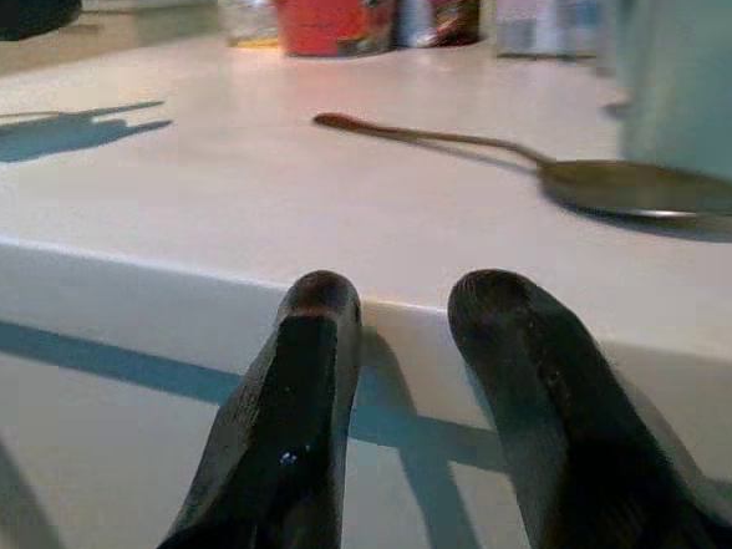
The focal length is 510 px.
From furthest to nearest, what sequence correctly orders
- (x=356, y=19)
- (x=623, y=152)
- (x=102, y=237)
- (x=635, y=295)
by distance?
(x=356, y=19), (x=623, y=152), (x=102, y=237), (x=635, y=295)

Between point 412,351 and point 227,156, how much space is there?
0.139m

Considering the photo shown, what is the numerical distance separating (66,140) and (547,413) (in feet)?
0.879

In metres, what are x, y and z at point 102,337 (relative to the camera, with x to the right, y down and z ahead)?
(-0.086, 0.021, 0.166)

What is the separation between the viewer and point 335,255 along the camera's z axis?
137 mm

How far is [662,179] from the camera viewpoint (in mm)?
159

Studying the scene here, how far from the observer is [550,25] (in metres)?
0.395

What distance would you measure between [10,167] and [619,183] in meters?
0.241

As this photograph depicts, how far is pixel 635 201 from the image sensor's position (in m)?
0.150

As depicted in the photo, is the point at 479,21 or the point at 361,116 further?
the point at 479,21

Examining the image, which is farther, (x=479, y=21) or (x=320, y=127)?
(x=479, y=21)

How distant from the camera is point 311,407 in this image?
64 millimetres

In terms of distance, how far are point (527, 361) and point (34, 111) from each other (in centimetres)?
34.2

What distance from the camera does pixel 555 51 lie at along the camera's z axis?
0.404 metres

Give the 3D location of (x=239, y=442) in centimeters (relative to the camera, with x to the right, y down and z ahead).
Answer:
(-1.5, 2.1, 6.3)

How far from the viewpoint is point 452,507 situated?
0.513ft

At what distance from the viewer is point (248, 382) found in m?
0.072
